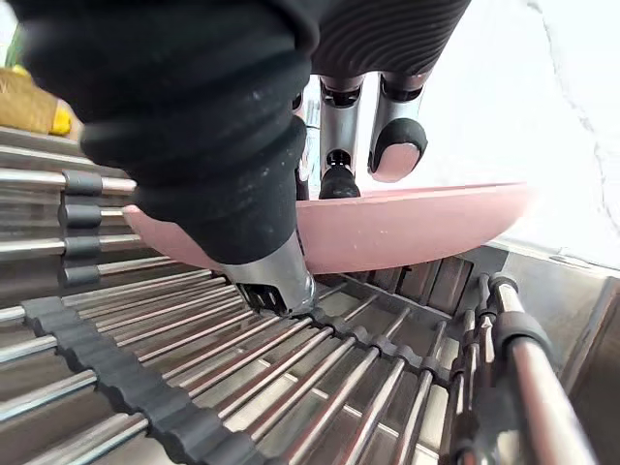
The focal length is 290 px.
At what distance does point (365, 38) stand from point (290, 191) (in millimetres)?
38

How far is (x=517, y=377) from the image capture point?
8.6 centimetres

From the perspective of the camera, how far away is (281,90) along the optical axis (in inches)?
2.04

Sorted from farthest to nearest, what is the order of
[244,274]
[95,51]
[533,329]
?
[533,329]
[244,274]
[95,51]

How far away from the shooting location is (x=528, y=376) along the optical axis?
0.273ft

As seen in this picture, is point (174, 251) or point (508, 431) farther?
point (174, 251)

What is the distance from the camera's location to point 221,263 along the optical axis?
77 mm

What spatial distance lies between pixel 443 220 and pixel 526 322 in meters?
0.06

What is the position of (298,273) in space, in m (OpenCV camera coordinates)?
(-0.001, 0.009, 0.087)

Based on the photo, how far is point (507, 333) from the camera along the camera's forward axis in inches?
4.28

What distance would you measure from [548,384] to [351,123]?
5.15 inches

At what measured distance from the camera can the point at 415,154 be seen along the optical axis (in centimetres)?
13.2

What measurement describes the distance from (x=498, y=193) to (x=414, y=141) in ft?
0.14

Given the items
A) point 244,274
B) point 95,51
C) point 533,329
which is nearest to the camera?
point 95,51

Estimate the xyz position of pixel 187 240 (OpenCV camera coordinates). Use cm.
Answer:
(-4.5, -0.1, 11.4)

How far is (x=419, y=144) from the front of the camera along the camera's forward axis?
130mm

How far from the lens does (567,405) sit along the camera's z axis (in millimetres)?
74

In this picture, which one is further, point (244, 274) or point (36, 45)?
point (244, 274)

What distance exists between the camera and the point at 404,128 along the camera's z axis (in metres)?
0.13

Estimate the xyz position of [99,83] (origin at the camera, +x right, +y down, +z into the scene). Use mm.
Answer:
(-30, -24, 44)

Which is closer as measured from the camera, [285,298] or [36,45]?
[36,45]

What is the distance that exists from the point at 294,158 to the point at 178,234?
0.235 feet
